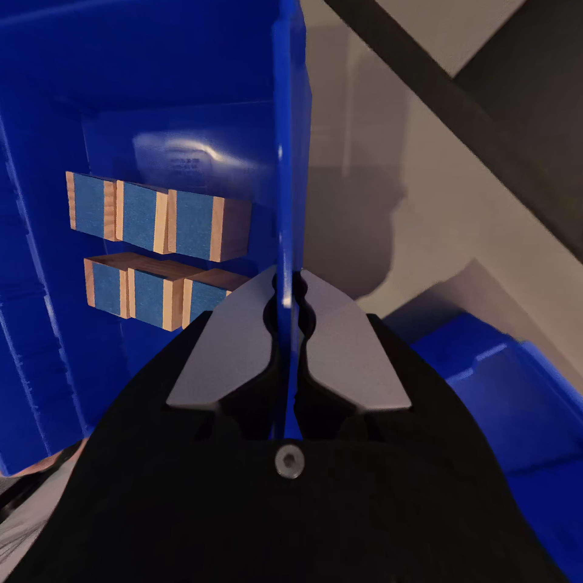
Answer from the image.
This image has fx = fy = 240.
Q: If you stretched a string from point x=295, y=229 straight to point x=565, y=264, how long would it be? No need to be exact.
A: My estimate is 10in.
Q: Give the 3D distance separating point x=428, y=349 and point x=114, y=322. No need to be exact.
A: That's roughly 12in.
Q: Report the point-to-point distance between point x=62, y=404 and point x=248, y=83. No need to be exact.
A: roughly 11in
Q: the depth at point x=295, y=229? No need to be exact.
A: Looks like 4in.
Q: Work out how far point x=248, y=83 is from the camera's viewpoint. No need to be exact.
A: Roughly 6in.
